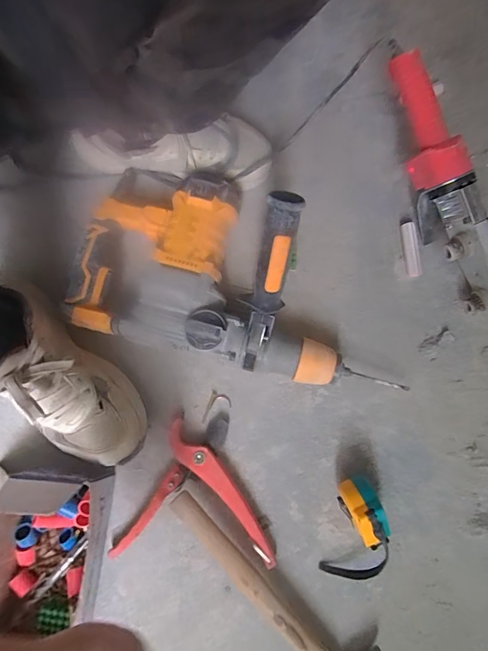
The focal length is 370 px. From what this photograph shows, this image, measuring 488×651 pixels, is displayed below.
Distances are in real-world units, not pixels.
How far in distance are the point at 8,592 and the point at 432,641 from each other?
1.647ft

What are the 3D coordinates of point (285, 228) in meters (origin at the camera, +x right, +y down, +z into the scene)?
(0.043, -0.096, 0.371)

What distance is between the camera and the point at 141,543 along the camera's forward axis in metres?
0.482

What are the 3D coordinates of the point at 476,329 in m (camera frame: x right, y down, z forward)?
(0.324, 0.005, 0.500)

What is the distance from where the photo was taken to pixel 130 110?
1.310 ft

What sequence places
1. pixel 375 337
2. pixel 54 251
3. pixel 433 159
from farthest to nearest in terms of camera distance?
pixel 54 251 → pixel 375 337 → pixel 433 159

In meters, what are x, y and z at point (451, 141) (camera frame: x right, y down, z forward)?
(0.254, -0.225, 0.439)

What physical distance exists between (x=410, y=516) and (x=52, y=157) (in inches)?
28.48

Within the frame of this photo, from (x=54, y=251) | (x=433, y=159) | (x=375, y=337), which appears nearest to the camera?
(x=433, y=159)

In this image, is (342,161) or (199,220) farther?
(342,161)

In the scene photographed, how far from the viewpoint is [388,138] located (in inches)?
22.43

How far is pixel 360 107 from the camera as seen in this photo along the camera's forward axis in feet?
1.936

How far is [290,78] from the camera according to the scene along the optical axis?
23.64 inches

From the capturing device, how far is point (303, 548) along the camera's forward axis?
0.472 m

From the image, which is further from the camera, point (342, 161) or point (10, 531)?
point (342, 161)

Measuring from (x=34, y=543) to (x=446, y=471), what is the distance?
1.706 ft

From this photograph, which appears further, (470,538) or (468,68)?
(468,68)

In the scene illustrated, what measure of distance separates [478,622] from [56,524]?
0.520m

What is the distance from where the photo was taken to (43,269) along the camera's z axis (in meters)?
0.564

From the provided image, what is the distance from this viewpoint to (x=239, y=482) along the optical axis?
1.607 feet

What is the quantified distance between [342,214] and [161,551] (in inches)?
20.65

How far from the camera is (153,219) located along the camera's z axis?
0.503 metres

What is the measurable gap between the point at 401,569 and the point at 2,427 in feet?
1.801
